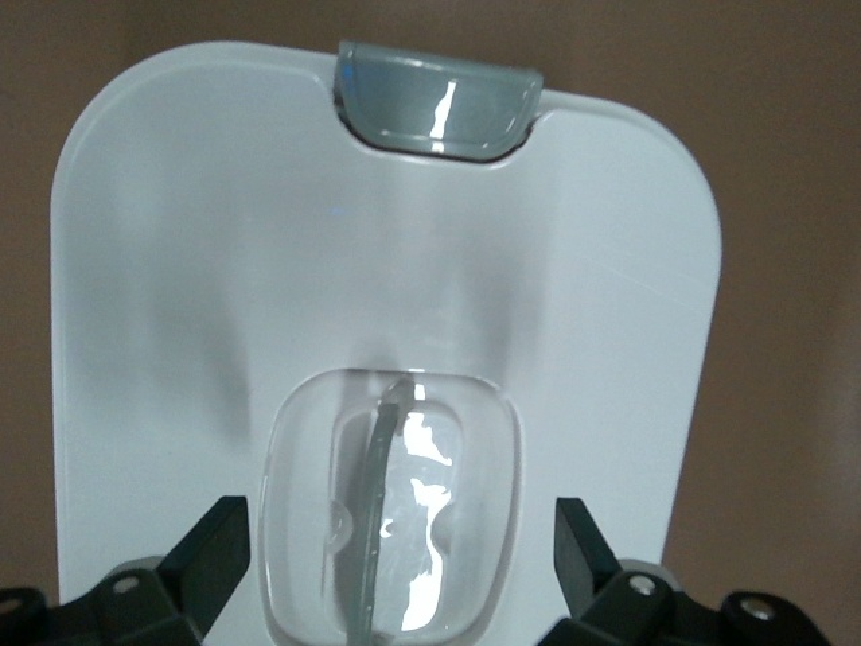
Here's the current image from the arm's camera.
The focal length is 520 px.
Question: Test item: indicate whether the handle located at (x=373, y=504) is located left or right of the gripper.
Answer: Aligning the TCP with the handle located at (x=373, y=504) requires a shift to the left.

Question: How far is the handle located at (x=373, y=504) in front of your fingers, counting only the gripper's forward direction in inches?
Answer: The approach-axis offset between the TCP and the handle located at (x=373, y=504) is 1.9 in.

